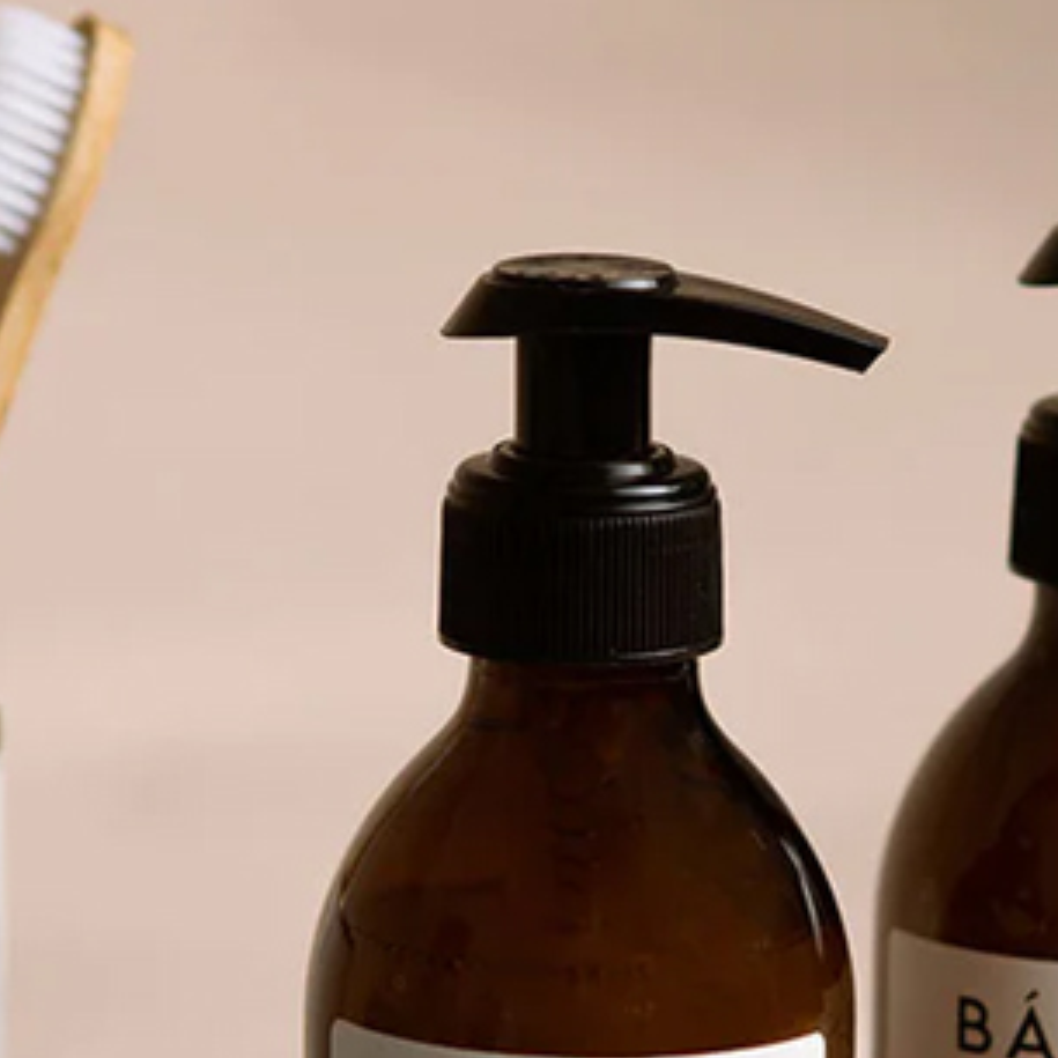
> How wide does the hand have to open to take the black pump dispenser at x=598, y=463 (mm)?
approx. 37 mm
> i need the depth for the black pump dispenser at x=598, y=463
Use mm.
approx. 656 mm
